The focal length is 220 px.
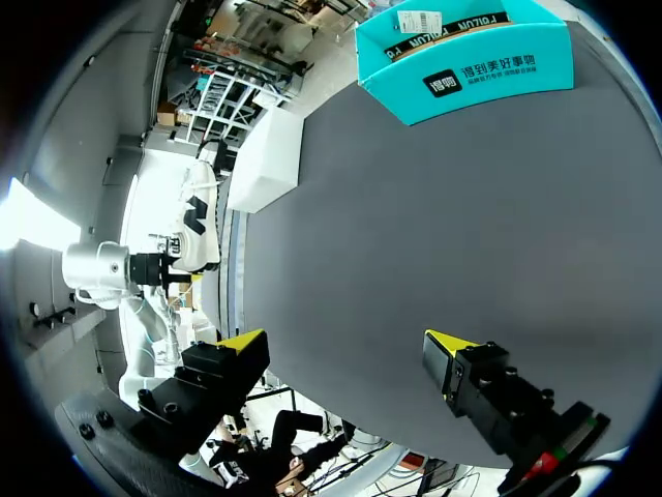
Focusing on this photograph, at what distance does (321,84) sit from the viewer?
221.6cm

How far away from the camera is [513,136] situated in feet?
0.791

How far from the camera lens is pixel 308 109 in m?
2.328

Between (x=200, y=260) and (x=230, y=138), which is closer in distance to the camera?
(x=200, y=260)

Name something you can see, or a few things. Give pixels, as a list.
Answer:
- shoebox (465, 62)

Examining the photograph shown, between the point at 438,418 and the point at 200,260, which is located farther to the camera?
the point at 200,260

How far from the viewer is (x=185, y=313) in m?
3.505

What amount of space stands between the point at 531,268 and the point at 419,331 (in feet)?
0.715

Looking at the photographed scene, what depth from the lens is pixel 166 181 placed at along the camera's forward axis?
131.56 inches

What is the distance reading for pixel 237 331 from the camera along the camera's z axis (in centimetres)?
118.1

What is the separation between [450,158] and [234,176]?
34.66 inches

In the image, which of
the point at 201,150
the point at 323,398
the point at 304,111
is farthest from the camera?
the point at 201,150

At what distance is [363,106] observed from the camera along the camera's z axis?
496 millimetres

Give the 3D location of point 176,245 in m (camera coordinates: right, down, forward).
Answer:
(-0.385, -0.020, 0.381)

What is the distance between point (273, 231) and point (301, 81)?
334.4cm

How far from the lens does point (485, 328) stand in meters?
0.270

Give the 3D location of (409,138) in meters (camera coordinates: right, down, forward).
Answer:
(0.130, -0.243, 0.394)

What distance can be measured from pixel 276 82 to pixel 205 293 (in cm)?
311.2
